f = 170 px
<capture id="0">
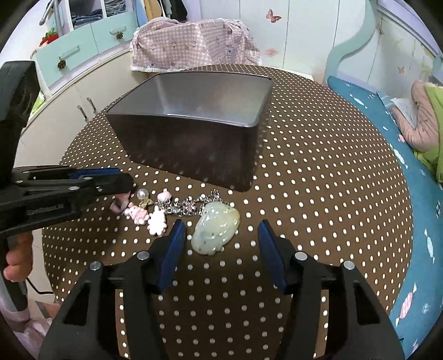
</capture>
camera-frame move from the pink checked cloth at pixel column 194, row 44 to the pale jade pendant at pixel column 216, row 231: 13 centimetres right, 73 centimetres down and 54 centimetres back
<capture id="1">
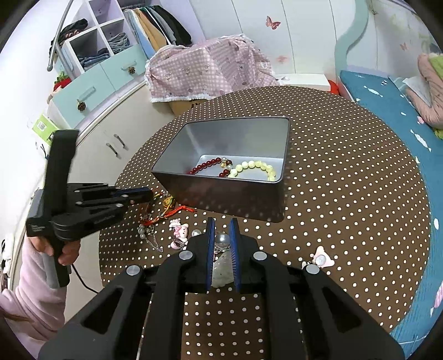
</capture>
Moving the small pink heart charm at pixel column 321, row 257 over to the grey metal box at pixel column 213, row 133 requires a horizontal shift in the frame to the left.
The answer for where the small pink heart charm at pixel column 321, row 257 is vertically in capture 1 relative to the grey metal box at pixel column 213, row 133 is down.
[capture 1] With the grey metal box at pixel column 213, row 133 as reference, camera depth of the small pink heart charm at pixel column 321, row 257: closer.
